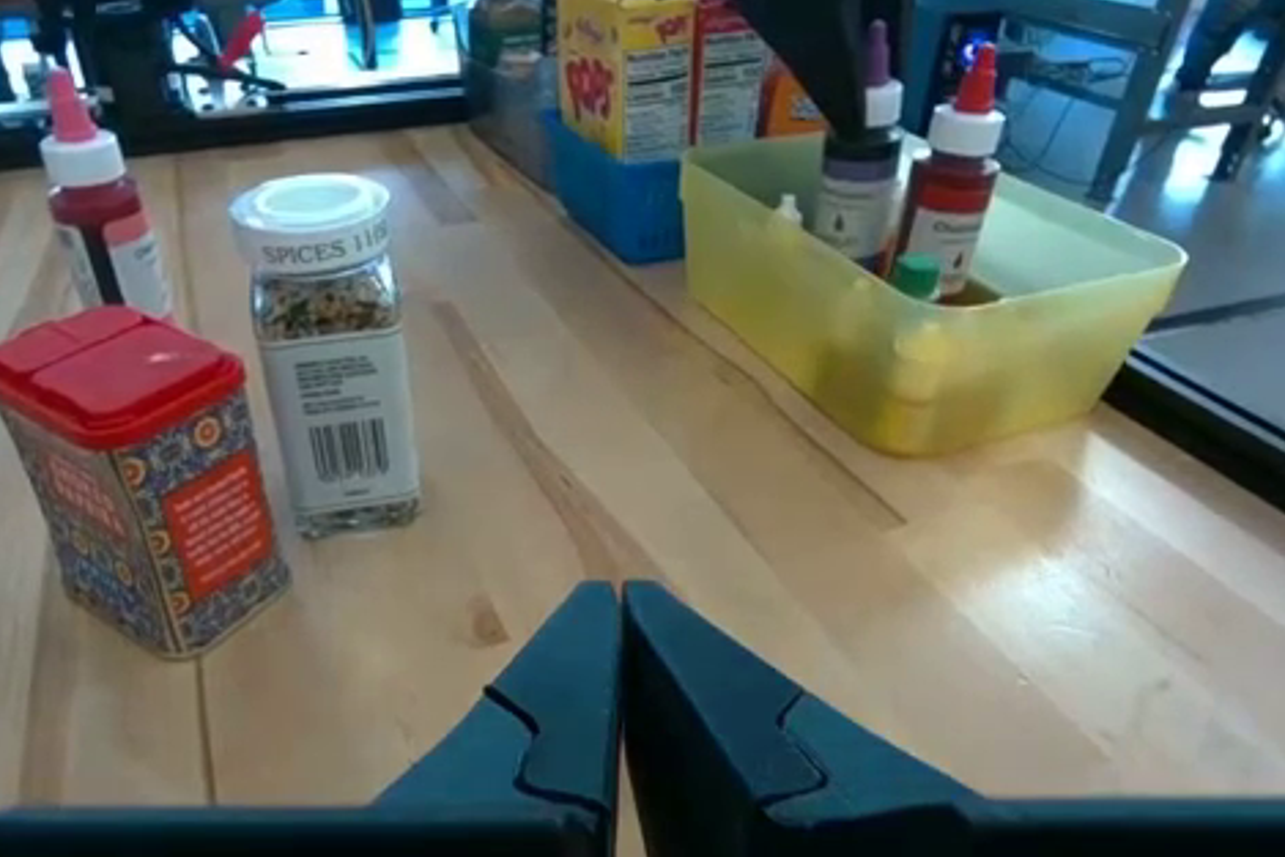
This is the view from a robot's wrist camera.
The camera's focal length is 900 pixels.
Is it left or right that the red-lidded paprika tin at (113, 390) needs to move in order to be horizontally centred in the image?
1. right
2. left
1
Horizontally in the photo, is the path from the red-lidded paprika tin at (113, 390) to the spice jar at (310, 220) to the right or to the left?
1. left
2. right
2
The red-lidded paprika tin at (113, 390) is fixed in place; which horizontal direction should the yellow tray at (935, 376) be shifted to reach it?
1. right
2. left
2
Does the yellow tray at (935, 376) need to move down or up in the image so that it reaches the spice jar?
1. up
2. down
1
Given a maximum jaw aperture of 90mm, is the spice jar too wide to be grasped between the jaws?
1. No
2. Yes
1
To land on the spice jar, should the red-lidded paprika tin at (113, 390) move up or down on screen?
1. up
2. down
1
